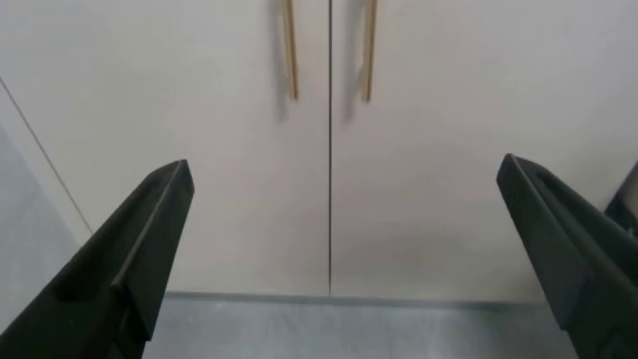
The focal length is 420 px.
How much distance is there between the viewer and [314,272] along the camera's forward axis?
28.02 inches

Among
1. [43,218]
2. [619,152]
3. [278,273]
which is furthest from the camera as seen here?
[278,273]

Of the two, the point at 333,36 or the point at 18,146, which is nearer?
the point at 333,36

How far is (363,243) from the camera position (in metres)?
0.654

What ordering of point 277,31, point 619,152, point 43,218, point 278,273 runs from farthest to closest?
point 278,273
point 43,218
point 619,152
point 277,31

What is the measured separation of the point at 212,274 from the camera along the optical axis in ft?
2.369

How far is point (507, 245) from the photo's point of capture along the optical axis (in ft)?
2.101

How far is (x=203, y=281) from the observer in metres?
0.737

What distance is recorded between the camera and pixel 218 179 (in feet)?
1.877

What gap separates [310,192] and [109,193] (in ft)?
0.945

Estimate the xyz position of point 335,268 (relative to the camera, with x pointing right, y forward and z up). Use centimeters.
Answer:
(2.5, 70.1, -14.9)

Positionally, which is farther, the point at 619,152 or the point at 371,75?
the point at 619,152

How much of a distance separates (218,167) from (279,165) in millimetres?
83

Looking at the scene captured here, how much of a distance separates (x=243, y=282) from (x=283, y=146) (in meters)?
0.319

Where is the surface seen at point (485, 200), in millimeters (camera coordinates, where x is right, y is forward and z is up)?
(227, 578, -29)

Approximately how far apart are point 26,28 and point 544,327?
95.2 centimetres

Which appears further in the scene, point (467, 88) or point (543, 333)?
point (543, 333)

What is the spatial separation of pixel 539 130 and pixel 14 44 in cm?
59.4

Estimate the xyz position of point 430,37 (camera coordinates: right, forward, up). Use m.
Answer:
(0.110, 0.426, 0.141)

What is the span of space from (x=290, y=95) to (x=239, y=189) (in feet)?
0.618

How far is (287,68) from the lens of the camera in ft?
1.380

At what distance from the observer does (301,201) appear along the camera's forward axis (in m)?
0.593

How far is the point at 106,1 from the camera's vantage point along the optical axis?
1.362 feet
